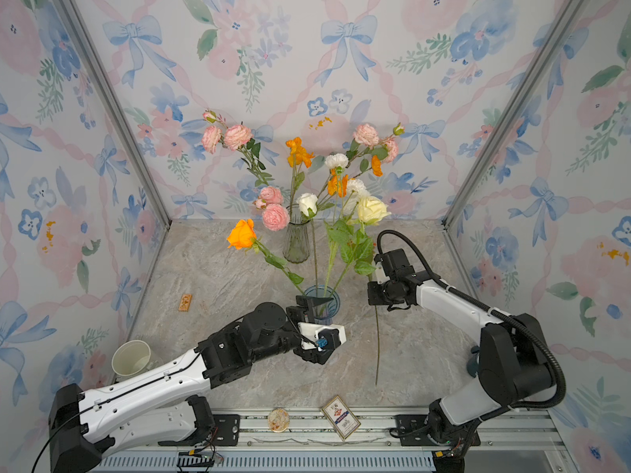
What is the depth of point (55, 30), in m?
0.686
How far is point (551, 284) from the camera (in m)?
0.777
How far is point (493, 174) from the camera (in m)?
1.007
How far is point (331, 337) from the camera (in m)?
0.508
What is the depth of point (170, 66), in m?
0.824
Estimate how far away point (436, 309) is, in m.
0.604
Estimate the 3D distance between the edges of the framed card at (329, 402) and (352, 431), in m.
0.086
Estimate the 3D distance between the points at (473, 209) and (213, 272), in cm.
100.3
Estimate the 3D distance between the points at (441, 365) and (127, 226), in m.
1.086
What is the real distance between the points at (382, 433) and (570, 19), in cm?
112.2
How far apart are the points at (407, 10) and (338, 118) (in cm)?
30.2
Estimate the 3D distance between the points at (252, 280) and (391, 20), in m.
0.853
